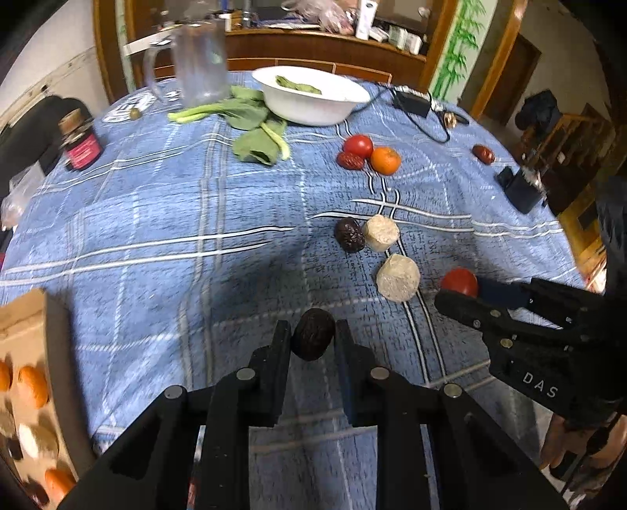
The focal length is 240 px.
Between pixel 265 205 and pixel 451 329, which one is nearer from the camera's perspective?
pixel 451 329

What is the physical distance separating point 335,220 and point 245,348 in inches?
4.33

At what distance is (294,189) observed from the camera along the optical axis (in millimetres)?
206

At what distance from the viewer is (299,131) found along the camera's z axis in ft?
0.861

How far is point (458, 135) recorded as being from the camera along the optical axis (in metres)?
0.350

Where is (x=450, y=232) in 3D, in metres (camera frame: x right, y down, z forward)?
(0.135, -0.031, 0.207)

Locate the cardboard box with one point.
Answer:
(28, 353)

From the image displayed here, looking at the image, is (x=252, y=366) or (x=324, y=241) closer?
(x=252, y=366)

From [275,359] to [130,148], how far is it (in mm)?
335

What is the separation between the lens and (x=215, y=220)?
0.603 ft

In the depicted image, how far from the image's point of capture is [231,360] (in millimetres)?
133

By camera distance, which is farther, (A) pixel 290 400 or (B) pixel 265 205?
(B) pixel 265 205

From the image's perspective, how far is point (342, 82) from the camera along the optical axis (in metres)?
0.277

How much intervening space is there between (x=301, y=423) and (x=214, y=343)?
72mm

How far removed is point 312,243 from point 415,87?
868 mm

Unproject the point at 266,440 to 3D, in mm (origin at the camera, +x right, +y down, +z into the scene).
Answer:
(-27, 102, 111)

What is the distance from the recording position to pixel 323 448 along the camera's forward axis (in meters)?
0.113

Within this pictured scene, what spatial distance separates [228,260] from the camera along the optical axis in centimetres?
16.7
